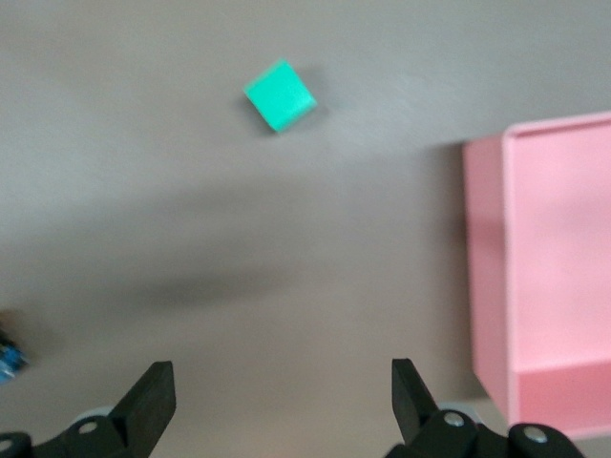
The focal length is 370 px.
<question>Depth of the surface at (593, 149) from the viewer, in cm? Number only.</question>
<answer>41.7</answer>
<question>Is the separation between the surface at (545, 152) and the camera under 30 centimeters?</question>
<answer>no</answer>
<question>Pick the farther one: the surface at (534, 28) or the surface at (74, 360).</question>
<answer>surface at (74, 360)</answer>
